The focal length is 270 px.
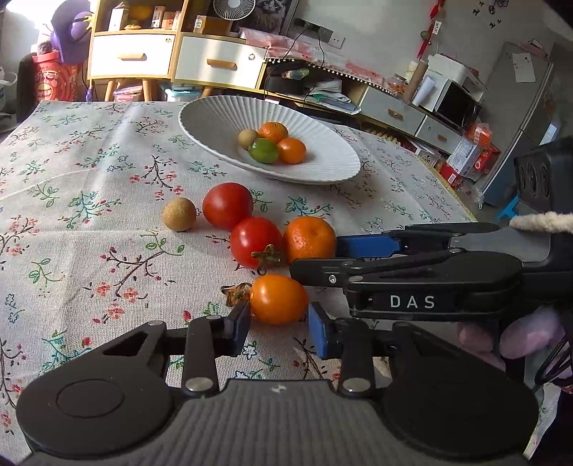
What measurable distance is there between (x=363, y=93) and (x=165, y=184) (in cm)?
123.1

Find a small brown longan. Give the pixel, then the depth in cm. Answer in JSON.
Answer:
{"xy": [179, 214], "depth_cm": 17.5}

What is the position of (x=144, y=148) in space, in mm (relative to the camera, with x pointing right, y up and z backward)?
(-137, 99, -236)

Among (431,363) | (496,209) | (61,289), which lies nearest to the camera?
(431,363)

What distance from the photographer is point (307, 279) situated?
0.158 metres

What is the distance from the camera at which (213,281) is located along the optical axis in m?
0.168

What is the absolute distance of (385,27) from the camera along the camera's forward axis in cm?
103.1

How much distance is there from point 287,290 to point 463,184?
81.46 inches

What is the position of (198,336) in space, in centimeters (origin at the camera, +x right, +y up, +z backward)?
(-2.8, -3.1, -8.6)

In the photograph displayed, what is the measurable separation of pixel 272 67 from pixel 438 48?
1.188 meters

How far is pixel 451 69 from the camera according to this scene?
103.6cm

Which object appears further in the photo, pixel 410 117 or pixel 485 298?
pixel 410 117

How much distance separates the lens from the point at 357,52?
114.7 centimetres

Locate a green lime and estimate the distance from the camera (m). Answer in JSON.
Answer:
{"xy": [264, 151], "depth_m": 0.262}

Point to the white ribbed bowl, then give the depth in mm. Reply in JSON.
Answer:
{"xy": [215, 118], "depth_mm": 277}

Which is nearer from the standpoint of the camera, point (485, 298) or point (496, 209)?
point (485, 298)

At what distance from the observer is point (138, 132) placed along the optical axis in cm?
25.5

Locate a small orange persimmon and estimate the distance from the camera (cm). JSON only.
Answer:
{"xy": [278, 299], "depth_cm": 14.6}

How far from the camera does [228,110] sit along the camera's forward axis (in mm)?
297

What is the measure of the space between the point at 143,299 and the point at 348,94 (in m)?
1.370

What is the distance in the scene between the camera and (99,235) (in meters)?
0.158
